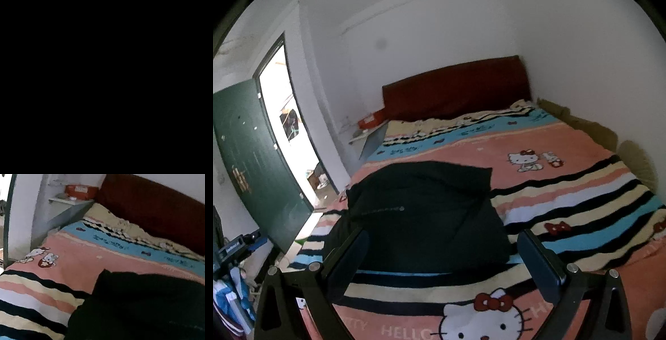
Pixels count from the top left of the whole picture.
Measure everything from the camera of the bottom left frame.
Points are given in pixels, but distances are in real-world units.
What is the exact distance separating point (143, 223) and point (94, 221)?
471mm

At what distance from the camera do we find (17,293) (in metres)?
0.51

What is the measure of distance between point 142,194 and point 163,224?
353mm

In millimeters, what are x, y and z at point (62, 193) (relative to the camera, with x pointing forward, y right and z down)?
(1508, -380, -594)

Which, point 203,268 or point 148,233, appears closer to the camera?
point 203,268

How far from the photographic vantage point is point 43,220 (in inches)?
55.28

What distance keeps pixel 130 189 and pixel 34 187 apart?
87.6 cm

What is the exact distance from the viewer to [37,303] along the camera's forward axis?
494 mm

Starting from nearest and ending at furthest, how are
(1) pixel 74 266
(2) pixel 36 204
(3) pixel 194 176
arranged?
(1) pixel 74 266 → (2) pixel 36 204 → (3) pixel 194 176

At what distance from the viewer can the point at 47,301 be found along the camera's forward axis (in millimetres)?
517

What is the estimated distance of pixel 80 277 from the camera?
0.69 meters

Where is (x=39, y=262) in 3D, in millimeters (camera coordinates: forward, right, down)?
(725, -273, 13)

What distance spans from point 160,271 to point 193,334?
2.307 feet

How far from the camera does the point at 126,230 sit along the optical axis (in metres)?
1.53

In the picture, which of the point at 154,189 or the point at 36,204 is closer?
the point at 36,204

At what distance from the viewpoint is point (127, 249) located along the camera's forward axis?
3.921ft

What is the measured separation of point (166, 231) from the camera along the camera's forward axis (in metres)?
1.61
